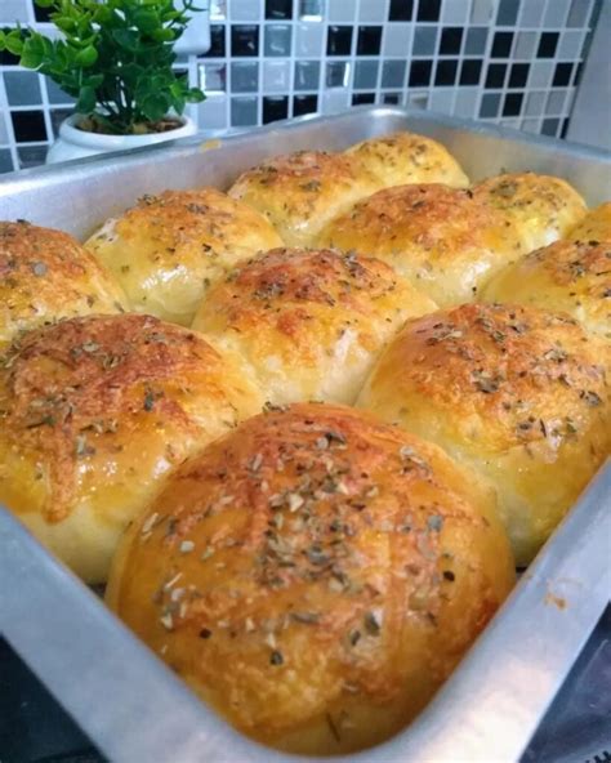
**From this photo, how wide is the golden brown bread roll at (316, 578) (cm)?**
roughly 9.5 cm

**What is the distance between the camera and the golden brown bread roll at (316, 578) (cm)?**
roughly 25.7 cm

